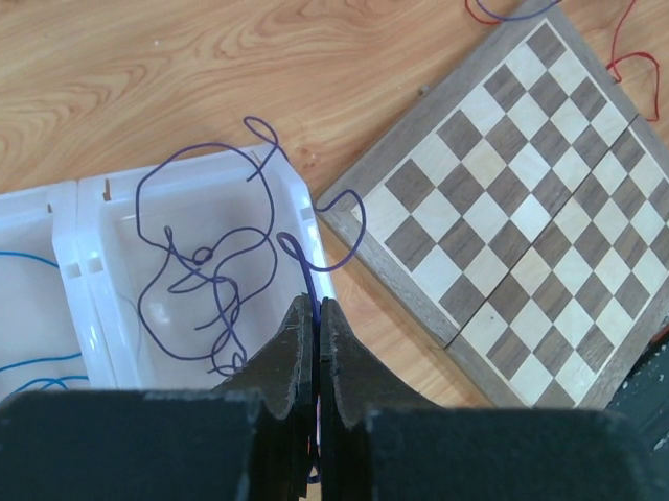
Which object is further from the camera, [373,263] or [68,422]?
[373,263]

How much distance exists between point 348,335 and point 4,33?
32.0 centimetres

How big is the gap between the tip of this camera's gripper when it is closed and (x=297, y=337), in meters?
0.044

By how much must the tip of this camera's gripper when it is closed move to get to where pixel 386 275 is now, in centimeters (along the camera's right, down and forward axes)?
(4.3, -0.1, 17.5)

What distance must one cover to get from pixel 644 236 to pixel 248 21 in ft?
1.244

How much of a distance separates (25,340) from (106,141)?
0.137 m

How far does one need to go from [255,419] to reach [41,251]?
0.987 feet

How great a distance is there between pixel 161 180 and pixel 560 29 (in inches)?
14.06

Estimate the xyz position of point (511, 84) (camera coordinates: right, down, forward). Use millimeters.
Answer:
(144, -136, 373)

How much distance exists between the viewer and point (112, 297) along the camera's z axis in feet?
0.716

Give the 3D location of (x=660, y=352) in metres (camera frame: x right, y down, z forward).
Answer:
(0.306, 0.096, 0.429)

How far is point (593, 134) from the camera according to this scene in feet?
1.295

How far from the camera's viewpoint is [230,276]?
312 mm

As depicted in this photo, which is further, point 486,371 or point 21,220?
point 486,371

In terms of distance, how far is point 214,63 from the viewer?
32.4 centimetres

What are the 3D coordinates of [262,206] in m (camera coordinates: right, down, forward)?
(-0.048, -0.029, 0.300)

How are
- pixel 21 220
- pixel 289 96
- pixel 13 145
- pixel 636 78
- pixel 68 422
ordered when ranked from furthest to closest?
pixel 636 78 → pixel 289 96 → pixel 13 145 → pixel 21 220 → pixel 68 422

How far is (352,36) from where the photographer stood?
1.180 ft

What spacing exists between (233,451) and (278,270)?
0.294 meters

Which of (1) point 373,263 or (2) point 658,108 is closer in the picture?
(1) point 373,263

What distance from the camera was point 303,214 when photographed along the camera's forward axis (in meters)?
0.252

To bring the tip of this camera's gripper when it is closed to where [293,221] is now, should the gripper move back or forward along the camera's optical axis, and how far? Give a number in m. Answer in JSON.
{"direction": "forward", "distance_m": 0.106}

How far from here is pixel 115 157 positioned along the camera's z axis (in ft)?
0.977

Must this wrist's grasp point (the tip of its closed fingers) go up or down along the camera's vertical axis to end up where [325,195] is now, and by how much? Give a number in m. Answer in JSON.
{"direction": "up", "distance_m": 0.057}

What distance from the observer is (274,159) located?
27.8 centimetres

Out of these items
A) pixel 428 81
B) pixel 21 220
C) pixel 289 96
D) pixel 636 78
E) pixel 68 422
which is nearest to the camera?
pixel 68 422

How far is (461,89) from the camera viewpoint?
1.174 ft
